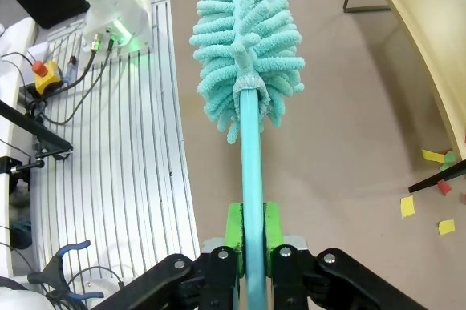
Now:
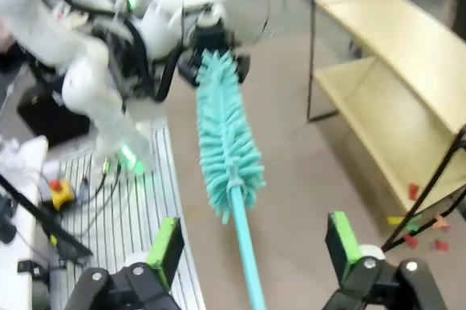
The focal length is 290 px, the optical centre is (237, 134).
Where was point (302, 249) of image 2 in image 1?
[320, 169]
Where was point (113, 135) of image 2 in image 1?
[105, 8]
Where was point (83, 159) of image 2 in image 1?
[73, 37]
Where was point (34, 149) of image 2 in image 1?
[19, 31]
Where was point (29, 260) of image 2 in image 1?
[6, 157]
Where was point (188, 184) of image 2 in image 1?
[189, 68]
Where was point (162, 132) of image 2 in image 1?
[164, 4]
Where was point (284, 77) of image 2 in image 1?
out of view
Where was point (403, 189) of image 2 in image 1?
[461, 129]
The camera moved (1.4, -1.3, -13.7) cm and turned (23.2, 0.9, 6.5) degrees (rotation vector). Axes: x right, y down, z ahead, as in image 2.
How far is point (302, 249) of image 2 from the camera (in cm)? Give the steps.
In image 1: (320, 169)
Lens distortion: too large to triangulate
Estimated depth ~ 54.5 cm
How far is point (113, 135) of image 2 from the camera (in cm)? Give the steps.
In image 1: (105, 8)
Lens distortion: too large to triangulate
Estimated depth ~ 85.1 cm
